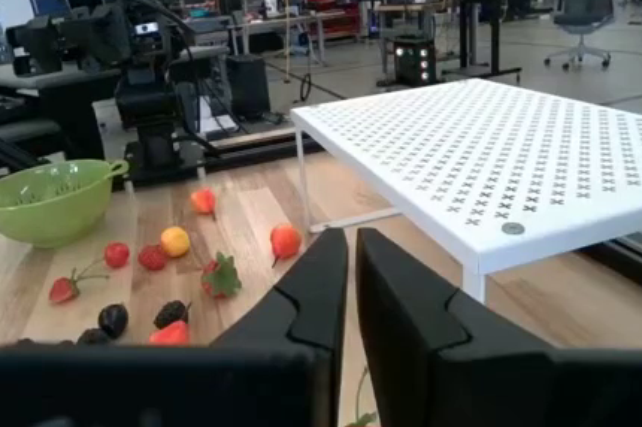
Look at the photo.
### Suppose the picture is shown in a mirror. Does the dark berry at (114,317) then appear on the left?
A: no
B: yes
A

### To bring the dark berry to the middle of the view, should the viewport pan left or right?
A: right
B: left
B

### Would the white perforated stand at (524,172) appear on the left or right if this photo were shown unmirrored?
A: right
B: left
A

